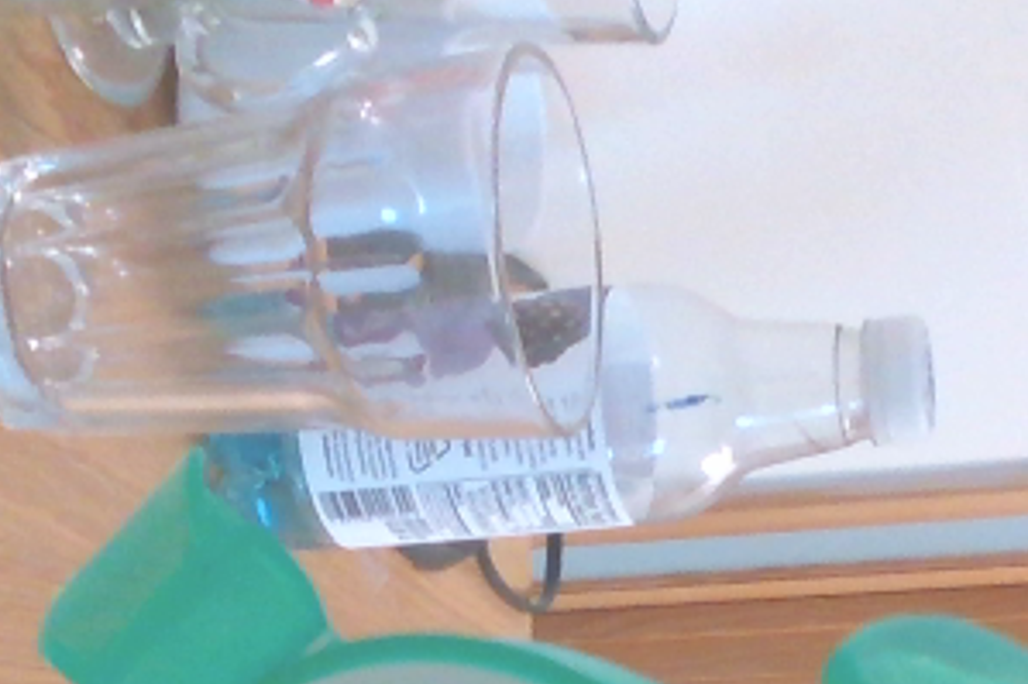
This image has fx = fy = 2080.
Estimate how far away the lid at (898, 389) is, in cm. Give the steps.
True span: about 3.2 cm
Edge pixels: (891, 317), (904, 441)
Span in pixels = sqrt((904 - 891)^2 + (441 - 317)^2) = 125 px
Depth = focal length * true span / span in pixels = 2080 * 3.2 / 125 = 53.2 cm
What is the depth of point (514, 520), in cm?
58.0
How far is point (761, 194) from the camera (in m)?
0.78
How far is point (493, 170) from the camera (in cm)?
42.5
